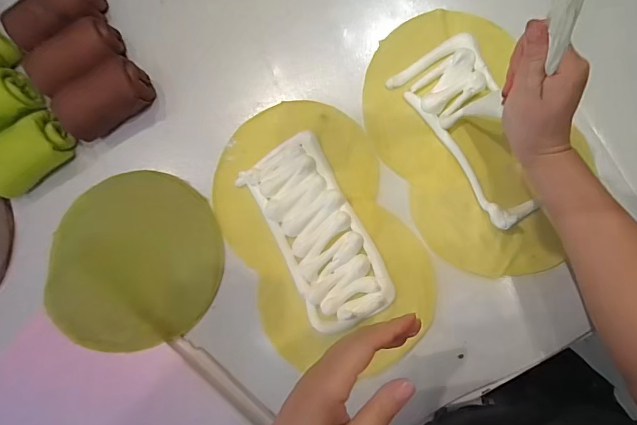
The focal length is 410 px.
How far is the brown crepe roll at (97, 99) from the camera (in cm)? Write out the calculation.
Edges: (62, 128), (145, 72)
Actual size ≈ 11.8 cm
Apparent size = √((145 - 62)² + (128 - 72)²) = 100 px
Distance = focal length × actual size / apparent size = 410 × 11.8 / 100 = 48.4 cm
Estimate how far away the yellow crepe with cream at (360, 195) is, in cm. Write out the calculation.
Edges: (280, 102), (374, 321)
Actual size ≈ 27.5 cm
Apparent size = √((374 - 280)² + (321 - 102)²) = 238 px
Distance = focal length × actual size / apparent size = 410 × 27.5 / 238 = 47.4 cm
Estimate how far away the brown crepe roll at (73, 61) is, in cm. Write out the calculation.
Edges: (29, 78), (116, 29)
Actual size ≈ 12.0 cm
Apparent size = √((116 - 29)² + (78 - 29)²) = 100 px
Distance = focal length × actual size / apparent size = 410 × 12.0 / 100 = 49.2 cm
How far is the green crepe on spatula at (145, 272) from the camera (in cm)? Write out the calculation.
Edges: (133, 171), (133, 351)
Actual size ≈ 21.0 cm
Apparent size = 351 - 171 = 180 px
Distance = focal length × actual size / apparent size = 410 × 21.0 / 180 = 47.8 cm
